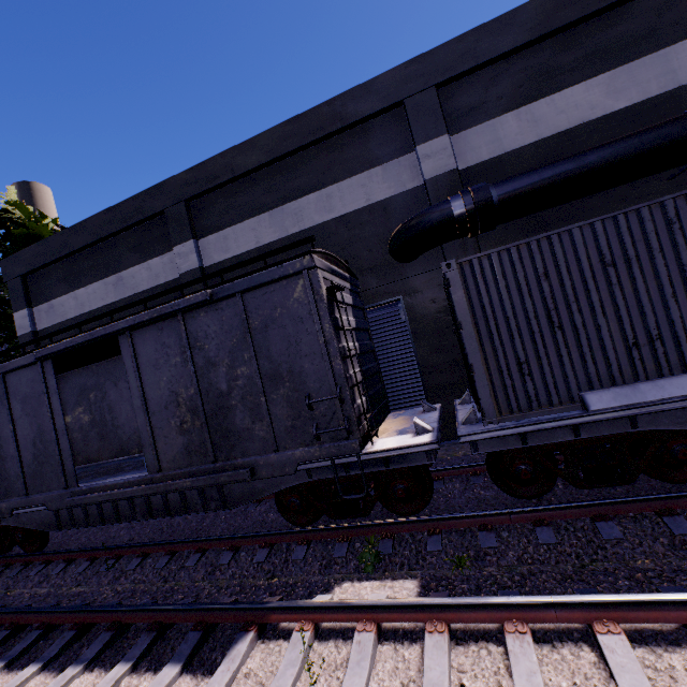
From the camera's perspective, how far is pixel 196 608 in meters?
4.61

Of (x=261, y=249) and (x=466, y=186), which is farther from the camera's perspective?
(x=261, y=249)

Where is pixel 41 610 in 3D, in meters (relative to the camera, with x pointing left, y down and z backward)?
(4.88, 4.31, -5.55)

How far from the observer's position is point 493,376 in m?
5.37

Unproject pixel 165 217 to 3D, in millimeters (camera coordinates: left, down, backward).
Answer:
(6663, -4730, -12883)

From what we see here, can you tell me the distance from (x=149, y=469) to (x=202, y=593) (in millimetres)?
2580

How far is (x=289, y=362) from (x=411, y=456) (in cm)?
256

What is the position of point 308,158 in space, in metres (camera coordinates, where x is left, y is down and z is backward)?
(1.13, -6.02, -11.16)

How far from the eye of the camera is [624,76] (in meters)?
8.65

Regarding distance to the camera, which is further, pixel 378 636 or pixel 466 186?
pixel 466 186

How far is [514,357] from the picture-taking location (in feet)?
17.3

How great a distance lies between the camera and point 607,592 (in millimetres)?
3666

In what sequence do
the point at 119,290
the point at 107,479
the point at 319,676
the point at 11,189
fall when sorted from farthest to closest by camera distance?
the point at 11,189 → the point at 119,290 → the point at 107,479 → the point at 319,676

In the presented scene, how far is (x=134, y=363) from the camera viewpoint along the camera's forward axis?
689 cm

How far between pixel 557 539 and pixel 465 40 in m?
12.0

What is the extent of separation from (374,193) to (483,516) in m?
9.08

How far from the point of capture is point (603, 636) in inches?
120

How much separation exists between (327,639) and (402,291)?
27.5ft

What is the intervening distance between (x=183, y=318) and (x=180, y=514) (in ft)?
13.0

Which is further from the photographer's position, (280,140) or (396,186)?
(280,140)

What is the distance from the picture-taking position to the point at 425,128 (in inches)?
389

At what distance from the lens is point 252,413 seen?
619 cm

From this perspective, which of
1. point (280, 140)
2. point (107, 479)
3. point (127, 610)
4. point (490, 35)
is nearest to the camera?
point (127, 610)
